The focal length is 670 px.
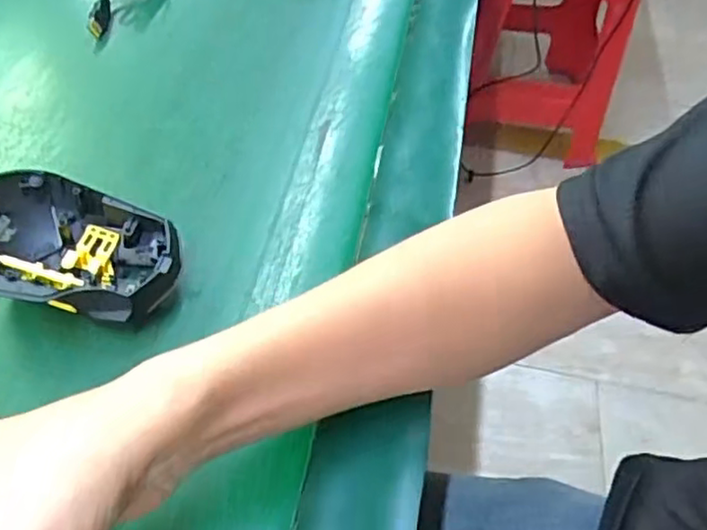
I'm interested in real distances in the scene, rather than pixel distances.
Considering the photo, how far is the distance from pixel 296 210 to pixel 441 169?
99 millimetres

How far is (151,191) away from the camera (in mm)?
419

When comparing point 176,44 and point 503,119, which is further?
point 503,119

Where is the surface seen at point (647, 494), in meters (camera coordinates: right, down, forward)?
(0.149, 0.117, 0.357)

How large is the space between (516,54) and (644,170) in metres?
1.531

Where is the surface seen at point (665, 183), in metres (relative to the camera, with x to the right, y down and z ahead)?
(0.129, -0.034, 0.293)

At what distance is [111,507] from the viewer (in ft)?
0.677

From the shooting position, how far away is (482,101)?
138.6 centimetres

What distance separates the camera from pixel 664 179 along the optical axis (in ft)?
0.966

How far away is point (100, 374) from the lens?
0.342 meters

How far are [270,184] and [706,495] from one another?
0.290 meters

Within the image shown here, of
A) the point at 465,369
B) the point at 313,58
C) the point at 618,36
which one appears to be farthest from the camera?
the point at 618,36

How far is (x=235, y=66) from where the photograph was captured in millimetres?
532

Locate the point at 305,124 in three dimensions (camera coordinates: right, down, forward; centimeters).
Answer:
(-3.3, -9.8, 46.6)

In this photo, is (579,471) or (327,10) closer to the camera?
(327,10)

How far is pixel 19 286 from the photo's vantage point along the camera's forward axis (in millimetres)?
315

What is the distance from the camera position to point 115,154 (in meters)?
0.434

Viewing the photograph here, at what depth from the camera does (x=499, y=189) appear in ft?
4.815

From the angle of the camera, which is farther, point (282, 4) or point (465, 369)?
point (282, 4)

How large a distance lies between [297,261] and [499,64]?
149.9 cm

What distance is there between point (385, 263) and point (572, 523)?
0.205 m

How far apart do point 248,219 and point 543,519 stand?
0.247m

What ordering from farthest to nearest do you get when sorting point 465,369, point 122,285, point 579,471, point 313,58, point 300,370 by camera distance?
point 579,471, point 313,58, point 122,285, point 465,369, point 300,370
